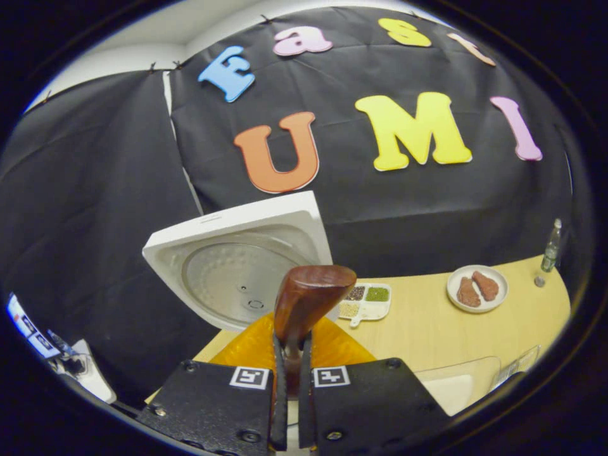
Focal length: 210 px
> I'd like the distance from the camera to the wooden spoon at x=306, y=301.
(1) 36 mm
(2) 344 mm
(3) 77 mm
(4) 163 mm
(3)
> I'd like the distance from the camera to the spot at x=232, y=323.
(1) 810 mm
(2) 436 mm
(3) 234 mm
(3)
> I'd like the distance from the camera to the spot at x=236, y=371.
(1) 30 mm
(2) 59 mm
(2)
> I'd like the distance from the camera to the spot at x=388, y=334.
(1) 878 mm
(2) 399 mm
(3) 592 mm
(2)
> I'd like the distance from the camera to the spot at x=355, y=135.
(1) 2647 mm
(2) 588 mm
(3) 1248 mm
(2)
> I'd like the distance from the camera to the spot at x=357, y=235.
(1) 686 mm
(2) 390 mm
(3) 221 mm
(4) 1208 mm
(1)
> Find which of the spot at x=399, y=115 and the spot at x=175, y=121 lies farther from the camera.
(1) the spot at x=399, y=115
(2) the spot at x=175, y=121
(2)
